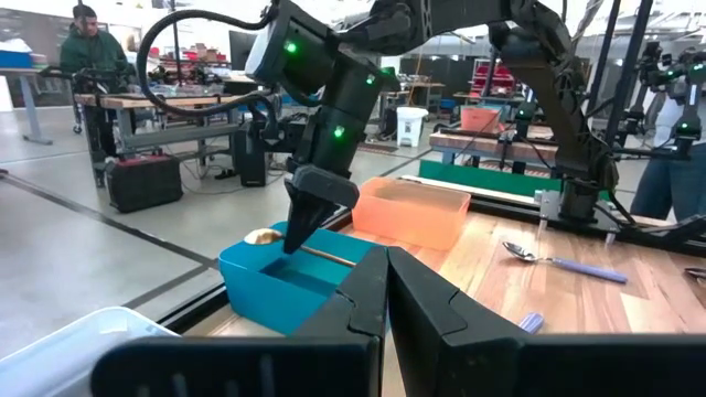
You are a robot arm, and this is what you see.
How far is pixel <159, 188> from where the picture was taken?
116.2 inches

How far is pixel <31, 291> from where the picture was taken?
70.3 inches

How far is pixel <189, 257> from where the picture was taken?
86.2 inches

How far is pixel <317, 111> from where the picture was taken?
14.1 inches

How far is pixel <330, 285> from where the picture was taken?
17.9 inches

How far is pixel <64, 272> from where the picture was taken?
76.7 inches

